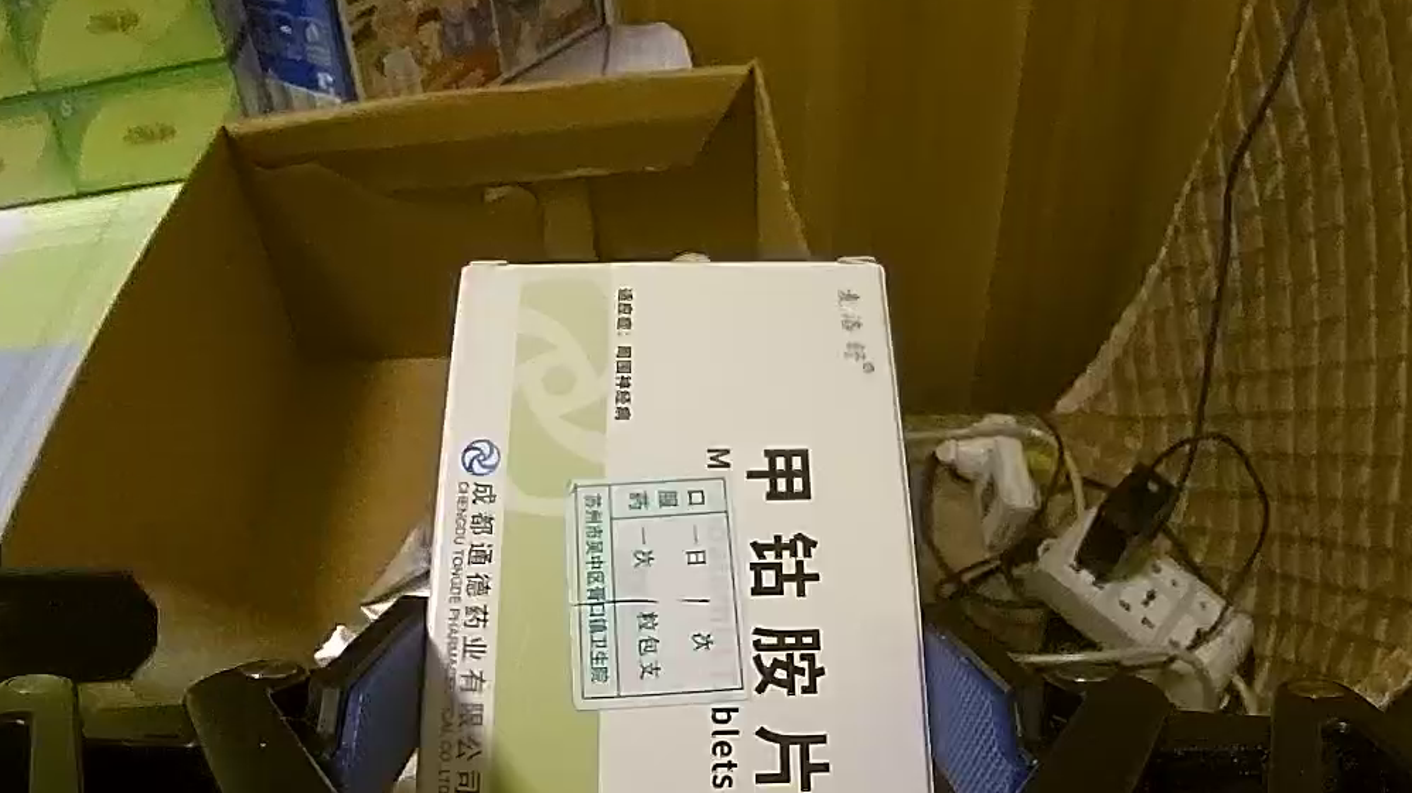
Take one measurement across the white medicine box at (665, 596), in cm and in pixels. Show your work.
Physical size ~ 5.9 cm
Edge pixels: (432, 590), (917, 603)
Size in the image = sqrt((917 - 432)**2 + (603 - 590)**2) = 485 px
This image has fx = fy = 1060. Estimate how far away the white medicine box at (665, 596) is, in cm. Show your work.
Depth = focal length * physical size / size in the image = 1060 * 5.9 / 485 = 12.9 cm
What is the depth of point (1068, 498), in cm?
74.0
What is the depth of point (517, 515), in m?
0.13
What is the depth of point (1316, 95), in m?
0.58
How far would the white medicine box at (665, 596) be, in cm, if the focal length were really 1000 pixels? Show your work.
Depth = focal length * physical size / size in the image = 1000 * 5.9 / 485 = 12.2 cm
